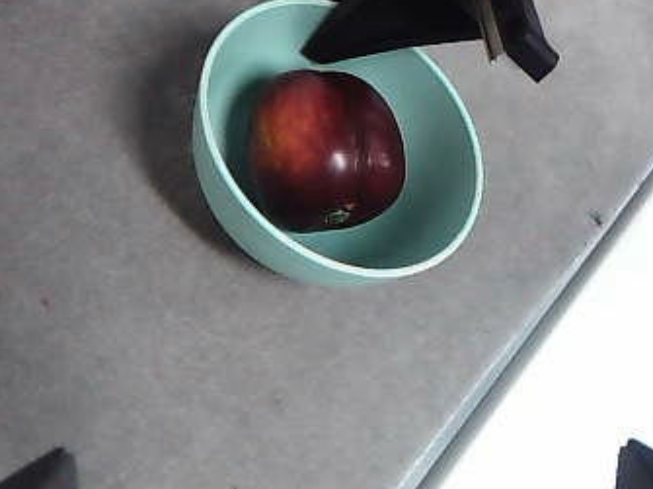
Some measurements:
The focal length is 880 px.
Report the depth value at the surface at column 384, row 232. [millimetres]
371 millimetres
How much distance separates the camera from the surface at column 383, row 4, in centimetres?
34.4 centimetres
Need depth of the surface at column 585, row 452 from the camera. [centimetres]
40.4 centimetres
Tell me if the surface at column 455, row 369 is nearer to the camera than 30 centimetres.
no
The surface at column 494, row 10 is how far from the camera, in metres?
0.312 metres
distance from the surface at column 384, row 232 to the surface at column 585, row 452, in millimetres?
143 millimetres
